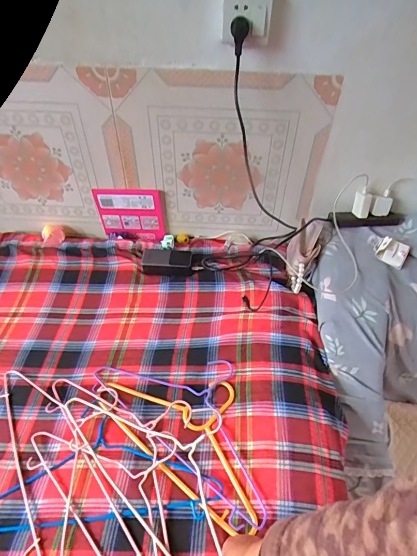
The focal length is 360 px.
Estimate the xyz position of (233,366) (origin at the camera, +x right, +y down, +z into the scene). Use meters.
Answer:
(0.054, 0.188, 0.766)

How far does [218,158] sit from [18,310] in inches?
24.15

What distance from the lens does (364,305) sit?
778mm

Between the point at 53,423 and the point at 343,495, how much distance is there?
54.5 cm

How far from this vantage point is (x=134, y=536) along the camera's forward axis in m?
0.573

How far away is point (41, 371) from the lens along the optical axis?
0.770 meters

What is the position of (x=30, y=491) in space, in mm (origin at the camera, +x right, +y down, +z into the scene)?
(-305, 366, 616)

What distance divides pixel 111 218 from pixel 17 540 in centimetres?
72.1

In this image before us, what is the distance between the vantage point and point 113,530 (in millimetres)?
579

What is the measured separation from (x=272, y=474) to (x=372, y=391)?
0.302m

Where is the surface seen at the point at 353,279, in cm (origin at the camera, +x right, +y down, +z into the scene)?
(32.0, 0.4, 79.5)

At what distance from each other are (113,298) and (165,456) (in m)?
0.397

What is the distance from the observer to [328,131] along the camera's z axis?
0.803 metres

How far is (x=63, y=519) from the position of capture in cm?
58.8

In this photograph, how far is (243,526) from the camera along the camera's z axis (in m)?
0.575

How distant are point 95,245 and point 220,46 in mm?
563

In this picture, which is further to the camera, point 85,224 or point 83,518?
point 85,224

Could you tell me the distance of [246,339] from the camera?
2.625 feet

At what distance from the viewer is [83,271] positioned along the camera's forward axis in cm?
93.5

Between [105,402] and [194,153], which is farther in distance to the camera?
[194,153]

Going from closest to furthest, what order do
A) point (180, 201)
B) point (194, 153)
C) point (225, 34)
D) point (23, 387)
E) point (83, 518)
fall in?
1. point (83, 518)
2. point (225, 34)
3. point (23, 387)
4. point (194, 153)
5. point (180, 201)

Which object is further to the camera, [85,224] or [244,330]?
[85,224]

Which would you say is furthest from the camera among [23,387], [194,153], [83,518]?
[194,153]
